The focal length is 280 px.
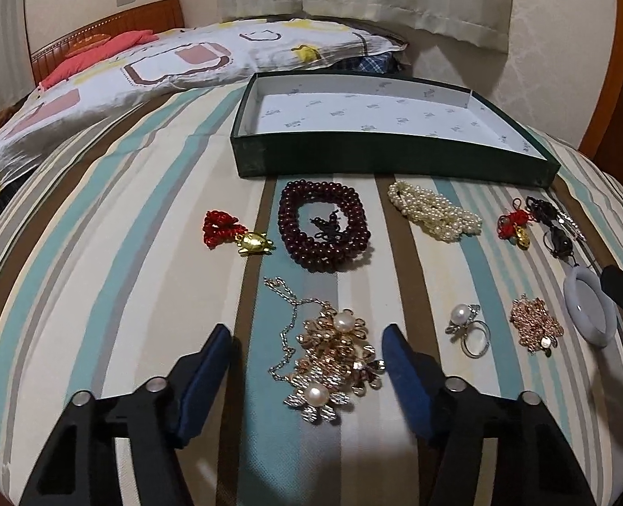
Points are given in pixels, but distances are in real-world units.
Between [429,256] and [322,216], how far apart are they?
0.233 feet

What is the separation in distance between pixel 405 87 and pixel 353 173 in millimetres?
238

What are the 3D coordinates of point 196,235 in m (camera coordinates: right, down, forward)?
(-0.071, -0.011, 0.161)

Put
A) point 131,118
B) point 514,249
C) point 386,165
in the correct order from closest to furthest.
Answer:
point 514,249 → point 386,165 → point 131,118

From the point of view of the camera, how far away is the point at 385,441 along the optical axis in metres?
0.092

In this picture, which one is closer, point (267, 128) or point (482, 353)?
point (482, 353)

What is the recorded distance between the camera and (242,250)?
0.497 ft

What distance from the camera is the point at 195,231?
0.537 feet

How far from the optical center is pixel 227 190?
0.624 ft

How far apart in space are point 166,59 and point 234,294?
2.196 feet

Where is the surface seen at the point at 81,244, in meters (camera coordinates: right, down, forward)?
(-0.171, -0.008, 0.155)

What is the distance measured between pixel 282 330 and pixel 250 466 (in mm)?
64

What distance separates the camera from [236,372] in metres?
0.111

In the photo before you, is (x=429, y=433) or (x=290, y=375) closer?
(x=429, y=433)

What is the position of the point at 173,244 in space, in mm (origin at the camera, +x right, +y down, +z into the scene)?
(-85, -6, 157)

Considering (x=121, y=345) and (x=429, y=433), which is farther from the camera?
(x=121, y=345)

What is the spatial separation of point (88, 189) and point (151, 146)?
0.080m

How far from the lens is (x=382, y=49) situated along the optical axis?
734 millimetres

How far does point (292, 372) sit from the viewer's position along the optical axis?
4.40 inches

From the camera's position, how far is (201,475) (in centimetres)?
7.8

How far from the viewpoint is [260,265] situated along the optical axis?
5.82 inches

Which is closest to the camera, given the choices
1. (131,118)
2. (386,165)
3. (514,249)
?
(514,249)
